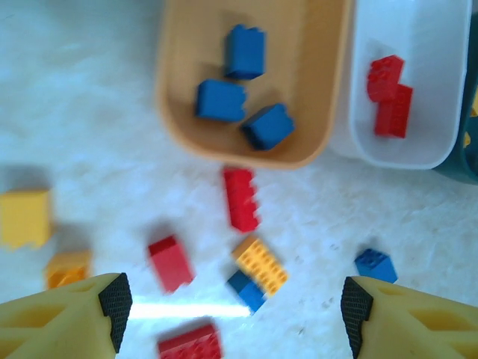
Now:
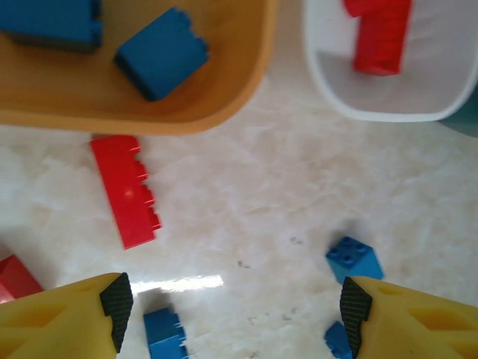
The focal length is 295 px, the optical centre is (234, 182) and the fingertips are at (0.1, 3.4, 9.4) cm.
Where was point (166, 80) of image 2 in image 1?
[272, 139]
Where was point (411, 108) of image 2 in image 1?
[413, 161]
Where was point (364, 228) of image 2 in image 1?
[382, 244]
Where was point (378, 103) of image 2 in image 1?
[391, 156]
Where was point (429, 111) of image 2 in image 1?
[424, 163]
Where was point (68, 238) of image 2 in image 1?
[202, 227]
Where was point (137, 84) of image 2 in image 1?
[253, 141]
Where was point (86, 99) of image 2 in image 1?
[223, 147]
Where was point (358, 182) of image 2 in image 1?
[377, 210]
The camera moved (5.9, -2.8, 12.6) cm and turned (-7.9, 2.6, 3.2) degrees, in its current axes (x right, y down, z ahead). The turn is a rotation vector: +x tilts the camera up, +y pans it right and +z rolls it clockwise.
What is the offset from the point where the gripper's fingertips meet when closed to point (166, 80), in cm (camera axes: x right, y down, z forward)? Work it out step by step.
In image 1: (272, 139)
Lens distortion: small
Without the rotation = (272, 139) rotated by (7.9, -2.6, -3.2) degrees = (256, 95)
Parallax in x = 256 - 166 = 90 px
Pixels from centre = 256 - 234 = 22 px
Depth = (focal length * move right - pixels from centre * move ahead) / parallax = (295 * 5.9 - 22 * 12.6) / 90 = (1740.5 - 277.2) / 90 = 1463.3 / 90 = 16.3 cm
Right of the camera = (x - centre x) * depth / focal length = (166 - 234) * 16.3 / 295 = -3.8 cm
Down from the camera = (y - centre y) * depth / focal length = (80 - 182) * 16.3 / 295 = -5.6 cm
From the fingertips = (right, down, depth) - fingertips = (-3.8, -5.6, 16.3) - (0.1, 3.4, 9.4) = (-3.9, -9.0, 6.9) cm
Would the fingertips close on that exact spot? no
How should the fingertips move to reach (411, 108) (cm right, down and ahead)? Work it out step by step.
In image 1: (413, 161)
Lens distortion: small, but the shift is too small to rely on once the turn is undone
Estimated depth ~ 21.8 cm
Right of the camera ~ 13.3 cm
Down from the camera ~ -5.5 cm
From the fingertips = (right, down, depth) - fingertips = (13.3, -5.5, 21.8) - (0.1, 3.4, 9.4) = (13.2, -8.9, 12.4) cm
Would the fingertips close on that exact spot? no
